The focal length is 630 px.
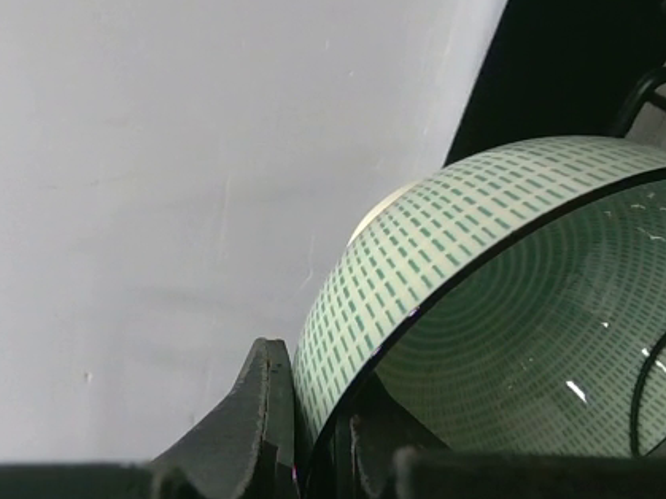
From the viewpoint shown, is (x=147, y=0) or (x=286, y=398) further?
(x=147, y=0)

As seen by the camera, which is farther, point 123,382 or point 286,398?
point 123,382

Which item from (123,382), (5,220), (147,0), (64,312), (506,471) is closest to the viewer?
(506,471)

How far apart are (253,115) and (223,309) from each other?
0.390 feet

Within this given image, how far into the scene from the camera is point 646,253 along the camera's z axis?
149 millimetres

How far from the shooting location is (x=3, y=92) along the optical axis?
0.27m

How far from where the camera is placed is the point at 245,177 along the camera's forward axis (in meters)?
0.33

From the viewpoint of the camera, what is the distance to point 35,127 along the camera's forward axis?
285 millimetres

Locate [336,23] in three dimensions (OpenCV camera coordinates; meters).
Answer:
(0.001, -0.105, 0.295)

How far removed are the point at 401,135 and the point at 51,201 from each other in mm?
180

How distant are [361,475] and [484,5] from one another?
0.27m

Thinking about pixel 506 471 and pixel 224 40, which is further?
pixel 224 40

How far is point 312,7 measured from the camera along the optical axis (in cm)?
28.9

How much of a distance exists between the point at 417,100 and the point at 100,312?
20.6 cm

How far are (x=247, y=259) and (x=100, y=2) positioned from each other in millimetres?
149

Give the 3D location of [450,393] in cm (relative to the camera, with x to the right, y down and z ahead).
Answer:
(3.2, 3.9, 16.7)

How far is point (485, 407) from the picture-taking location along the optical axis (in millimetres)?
168

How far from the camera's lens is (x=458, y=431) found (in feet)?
0.54

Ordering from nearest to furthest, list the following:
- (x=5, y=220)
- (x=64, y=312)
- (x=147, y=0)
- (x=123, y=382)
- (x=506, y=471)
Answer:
(x=506, y=471) < (x=147, y=0) < (x=5, y=220) < (x=64, y=312) < (x=123, y=382)

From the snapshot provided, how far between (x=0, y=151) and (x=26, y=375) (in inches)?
5.45

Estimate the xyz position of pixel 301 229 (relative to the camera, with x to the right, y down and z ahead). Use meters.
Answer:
(-0.018, -0.011, 0.350)

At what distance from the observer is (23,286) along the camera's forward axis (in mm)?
324

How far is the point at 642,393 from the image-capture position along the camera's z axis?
15.9 centimetres
